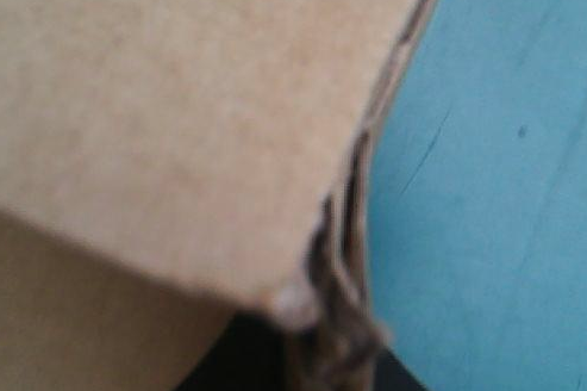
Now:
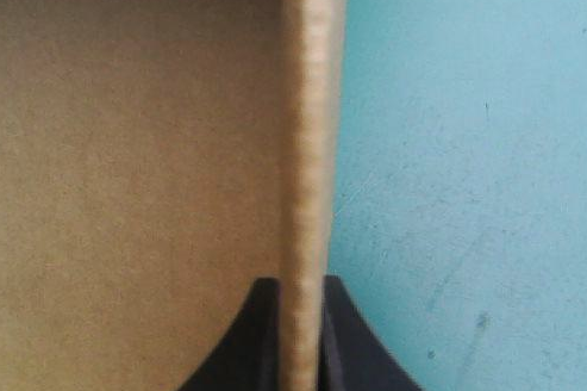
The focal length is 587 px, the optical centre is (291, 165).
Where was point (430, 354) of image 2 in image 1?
[521, 131]
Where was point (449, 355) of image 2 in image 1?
[549, 131]
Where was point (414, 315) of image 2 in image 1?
[496, 78]
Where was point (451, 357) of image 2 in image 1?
[552, 132]
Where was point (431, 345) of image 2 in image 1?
[522, 119]
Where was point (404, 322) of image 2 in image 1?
[480, 90]
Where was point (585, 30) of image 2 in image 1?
out of view
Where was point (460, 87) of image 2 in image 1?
out of view
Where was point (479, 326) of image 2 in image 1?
out of view
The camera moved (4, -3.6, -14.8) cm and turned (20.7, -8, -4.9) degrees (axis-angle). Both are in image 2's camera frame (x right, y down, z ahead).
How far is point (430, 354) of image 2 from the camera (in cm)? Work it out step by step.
Match in image 1: (521, 131)
Lens distortion: small
Without the rotation = (521, 131) rotated by (-20.7, 8, 4.9) degrees = (631, 381)
Parallax in x = 631 - 430 = 201 px
Pixels from centre = 631 - 291 = 340 px
Depth = (focal length * move right - pixels from centre * move ahead) / parallax = (587 * 4 - 340 * (-14.8)) / 201 = (2348 - (-5032)) / 201 = 7380 / 201 = 36.7 cm
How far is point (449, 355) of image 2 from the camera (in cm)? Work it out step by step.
Match in image 1: (549, 131)
Lens distortion: small
Without the rotation = (549, 131) rotated by (-20.7, 8, 4.9) degrees = (665, 385)
Parallax in x = 665 - 449 = 216 px
Pixels from centre = 665 - 291 = 374 px
Depth = (focal length * move right - pixels from centre * move ahead) / parallax = (587 * 4 - 374 * (-14.8)) / 216 = (2348 - (-5535.2)) / 216 = 7883.2 / 216 = 36.5 cm
